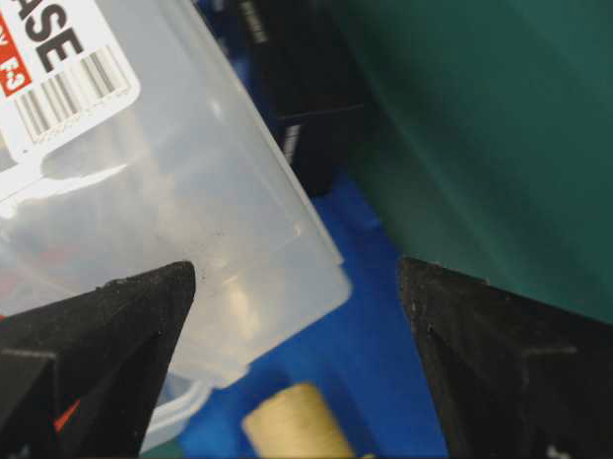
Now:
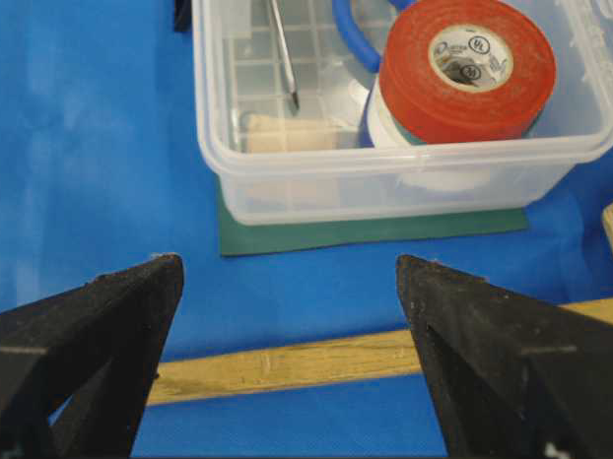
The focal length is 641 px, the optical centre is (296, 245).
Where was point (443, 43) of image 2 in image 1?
hidden
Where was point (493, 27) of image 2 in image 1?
hidden
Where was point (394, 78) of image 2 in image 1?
hidden
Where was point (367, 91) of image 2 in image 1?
hidden
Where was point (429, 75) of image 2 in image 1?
hidden
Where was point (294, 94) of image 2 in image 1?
out of view
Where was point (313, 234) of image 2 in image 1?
out of view
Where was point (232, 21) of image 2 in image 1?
out of view
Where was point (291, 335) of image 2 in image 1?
out of view
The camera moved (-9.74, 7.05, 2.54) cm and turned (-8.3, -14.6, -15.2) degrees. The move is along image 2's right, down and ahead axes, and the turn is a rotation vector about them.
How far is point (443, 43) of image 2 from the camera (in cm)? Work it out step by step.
In image 1: hidden, so can't triangulate
Depth by eye ≈ 28.8 cm
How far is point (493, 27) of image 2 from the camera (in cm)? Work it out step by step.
In image 1: hidden, so can't triangulate
Depth by eye ≈ 28.7 cm
